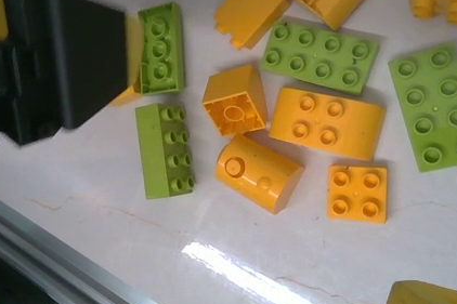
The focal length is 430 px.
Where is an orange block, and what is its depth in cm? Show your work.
Location: (255, 170)
Opposite edges: (244, 195), (269, 149)
Size in pixels = √((269 - 244)² + (195 - 149)²) = 52 px
Real size ≈ 3.2 cm
Distance from the camera = focal length · real size / size in pixels = 430 · 3.2 / 52 = 26.5 cm
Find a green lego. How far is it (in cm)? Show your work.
Location: (442, 123)
Opposite edges: (420, 51), (455, 165)
Size in pixels = √((455 - 420)² + (165 - 51)²) = 119 px
Real size ≈ 6.3 cm
Distance from the camera = focal length · real size / size in pixels = 430 · 6.3 / 119 = 22.8 cm
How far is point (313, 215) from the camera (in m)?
0.264
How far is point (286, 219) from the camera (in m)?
0.273
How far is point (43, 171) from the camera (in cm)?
38.5
